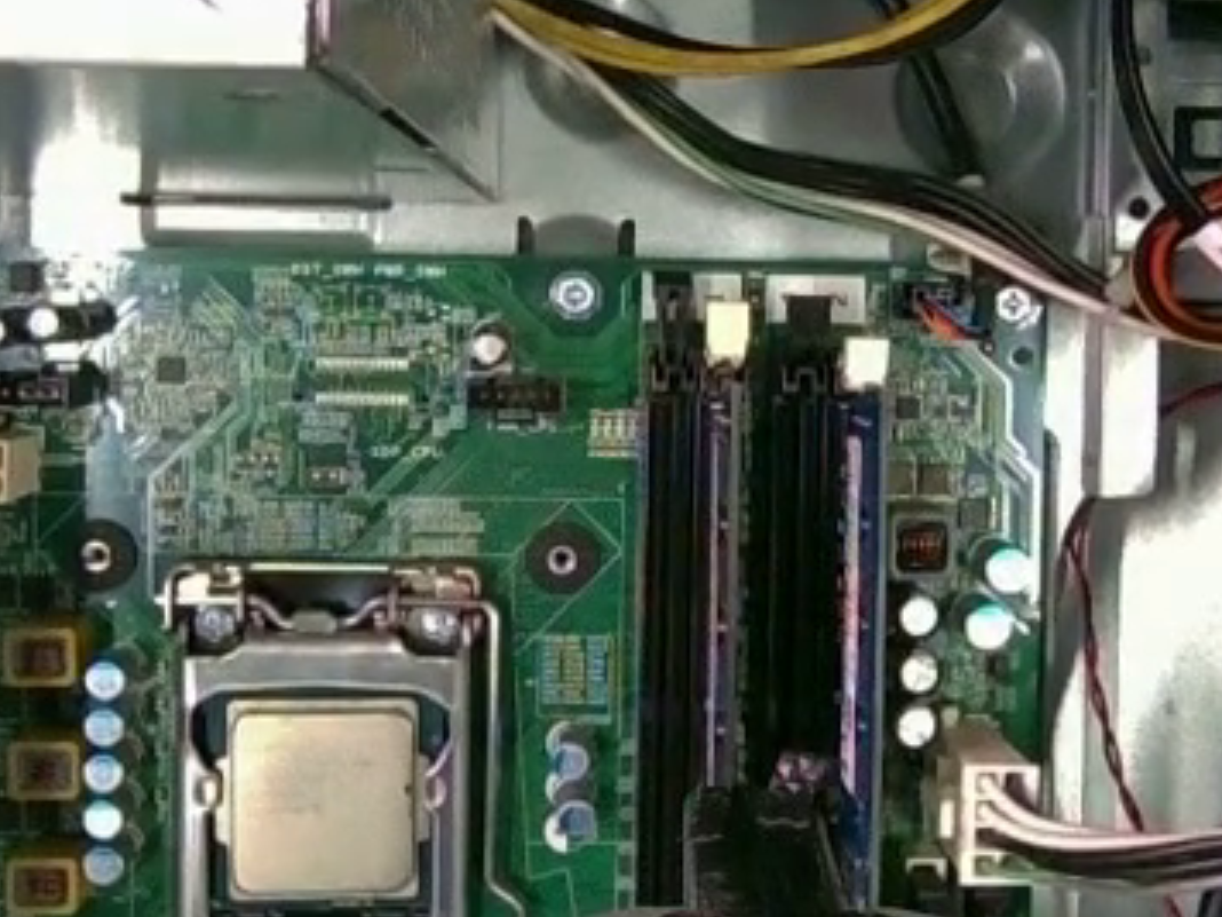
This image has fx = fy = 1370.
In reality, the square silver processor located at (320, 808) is 3.1 cm wide.
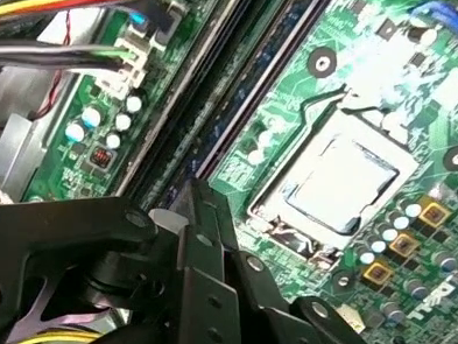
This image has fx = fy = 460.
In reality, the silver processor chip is 6.5 cm wide.
